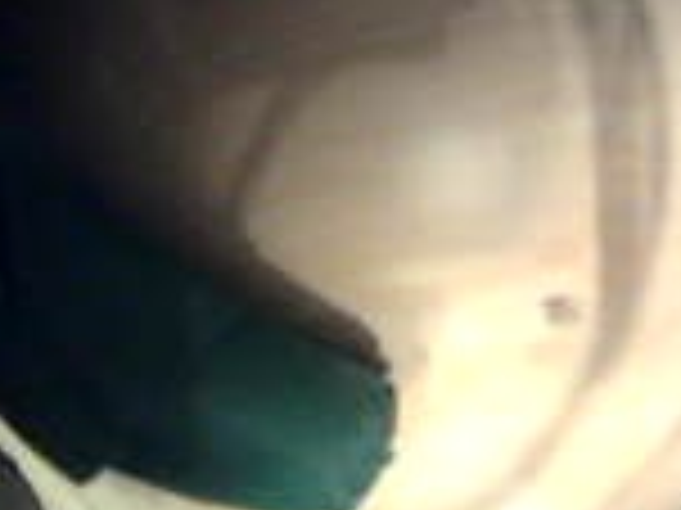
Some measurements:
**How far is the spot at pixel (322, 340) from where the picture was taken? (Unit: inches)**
Looks like 2.3 in.

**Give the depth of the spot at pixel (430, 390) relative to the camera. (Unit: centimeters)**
6.1 cm, roughly.

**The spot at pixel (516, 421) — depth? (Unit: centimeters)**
6.3 cm from the camera.

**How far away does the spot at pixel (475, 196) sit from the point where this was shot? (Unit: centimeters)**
About 4.4 cm from the camera.

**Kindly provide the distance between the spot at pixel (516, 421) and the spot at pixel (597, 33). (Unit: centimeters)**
They're about 7.6 cm apart.

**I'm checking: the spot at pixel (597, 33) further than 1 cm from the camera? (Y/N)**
Y

